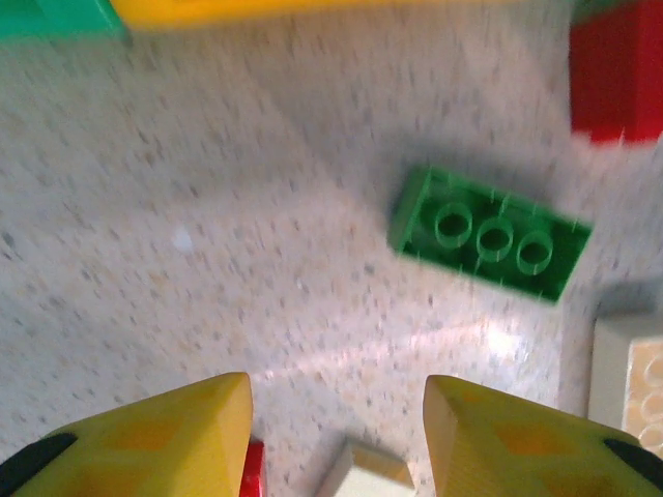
<question>Is it false or true that the cream brick at (x=363, y=478) lies on the side of the green brick at (x=490, y=233) opposite the right?</question>
<answer>true</answer>
<question>Is the horizontal gap from the green brick at (x=490, y=233) to the right edge bigger than half the image width?</question>
<answer>no</answer>
<question>If this image were a map with north pointing down, which of the green brick at (x=490, y=233) or the cream brick at (x=363, y=478) would lie further north?</question>
<answer>the cream brick</answer>
